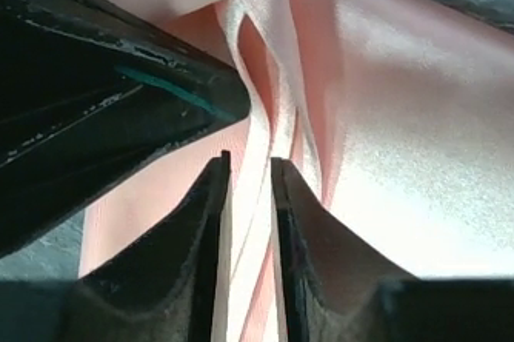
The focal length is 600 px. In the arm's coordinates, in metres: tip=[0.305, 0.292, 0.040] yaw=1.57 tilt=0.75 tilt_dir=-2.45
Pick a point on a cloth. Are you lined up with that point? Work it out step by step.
Cloth: pixel (471, 150)
Where the gripper would land if it went straight down: (287, 146)
Gap right in the image ≈ 0.048 m
Gap up in the image ≈ 0.008 m
Image right, in the arm's axes = (cos(yaw), sin(yaw)) = (cos(1.57), sin(1.57)) = (0.001, 1.000)
Image up, in the arm's axes = (-sin(yaw), cos(yaw)) = (-1.000, 0.001)
Move = gap right · image right + gap up · image up = 0.048 · (0.001, 1.000) + 0.008 · (-1.000, 0.001) = (-0.008, 0.048) m
New position = tip + move = (0.305, 0.292) + (-0.008, 0.048) = (0.297, 0.340) m
Distance to move = √((-0.008)² + 0.048²) = 0.049 m
Lined up (within 0.02 m)? 0.049 ≥ 0.02, so no
